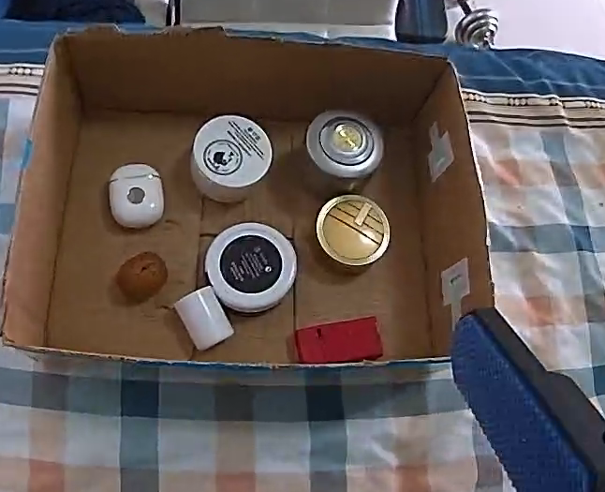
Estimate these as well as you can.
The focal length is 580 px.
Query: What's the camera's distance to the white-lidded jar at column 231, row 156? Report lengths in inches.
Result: 18.6
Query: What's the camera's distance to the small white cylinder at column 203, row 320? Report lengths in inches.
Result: 17.0
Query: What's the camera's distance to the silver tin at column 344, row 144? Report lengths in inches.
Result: 18.6
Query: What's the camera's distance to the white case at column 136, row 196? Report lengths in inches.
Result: 18.3
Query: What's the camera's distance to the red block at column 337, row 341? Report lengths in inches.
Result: 18.2
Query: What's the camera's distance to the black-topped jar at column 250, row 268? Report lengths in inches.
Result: 18.1
